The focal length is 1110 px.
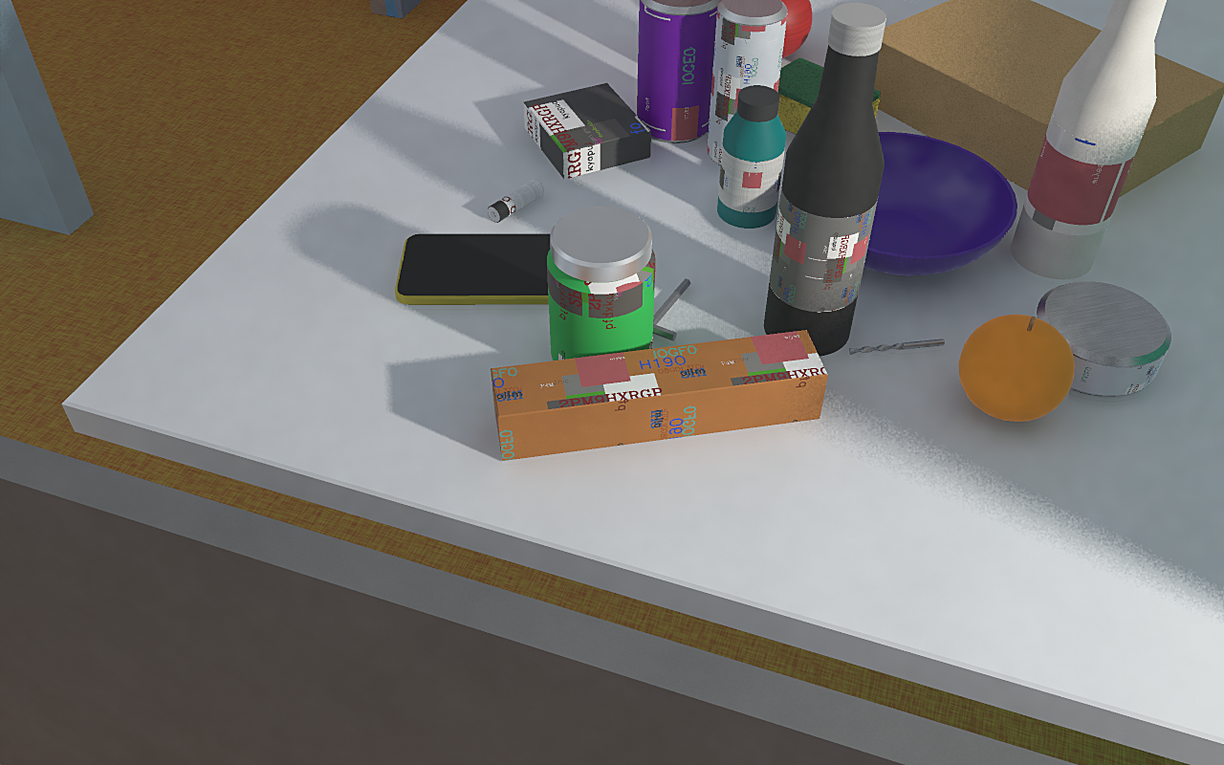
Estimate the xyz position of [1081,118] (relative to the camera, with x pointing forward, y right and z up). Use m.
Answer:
(0.736, 0.311, 0.175)

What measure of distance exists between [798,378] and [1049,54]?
0.45 m

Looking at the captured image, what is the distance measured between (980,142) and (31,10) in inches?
123.15

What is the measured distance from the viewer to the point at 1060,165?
76.5 centimetres

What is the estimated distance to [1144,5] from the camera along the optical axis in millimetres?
688

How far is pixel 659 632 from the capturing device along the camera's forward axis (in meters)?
1.70

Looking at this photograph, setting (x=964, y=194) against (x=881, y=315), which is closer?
(x=881, y=315)

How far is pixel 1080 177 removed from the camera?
760 millimetres

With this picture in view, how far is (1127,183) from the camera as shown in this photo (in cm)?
88.8

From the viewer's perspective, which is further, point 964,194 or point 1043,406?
point 964,194

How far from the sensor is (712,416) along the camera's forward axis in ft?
2.28

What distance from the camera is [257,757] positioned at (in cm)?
58.8

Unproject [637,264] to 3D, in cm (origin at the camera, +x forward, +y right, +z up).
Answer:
(67.4, 1.5, 7.2)

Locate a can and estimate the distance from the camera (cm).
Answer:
(743, 58), 84.7 cm

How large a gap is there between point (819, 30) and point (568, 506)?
25.61 inches

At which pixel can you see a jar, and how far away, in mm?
(601, 283), 675 mm

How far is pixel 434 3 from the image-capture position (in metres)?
3.23

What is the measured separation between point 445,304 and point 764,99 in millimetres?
273

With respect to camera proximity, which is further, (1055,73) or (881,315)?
(1055,73)
